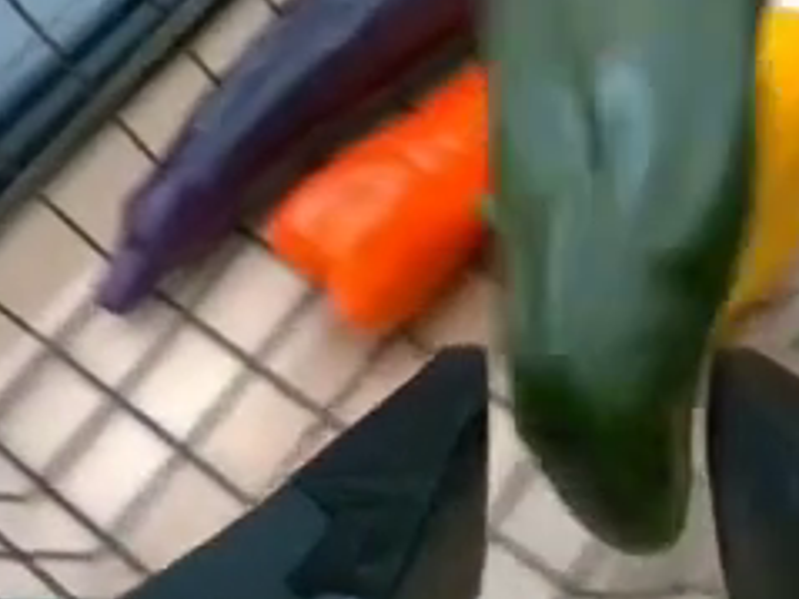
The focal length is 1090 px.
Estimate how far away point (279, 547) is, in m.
0.066
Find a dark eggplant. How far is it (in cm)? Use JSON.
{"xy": [305, 58], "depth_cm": 29.0}
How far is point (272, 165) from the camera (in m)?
0.297
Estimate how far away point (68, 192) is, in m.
0.323
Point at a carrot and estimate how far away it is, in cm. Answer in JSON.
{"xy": [396, 209], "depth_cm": 27.3}
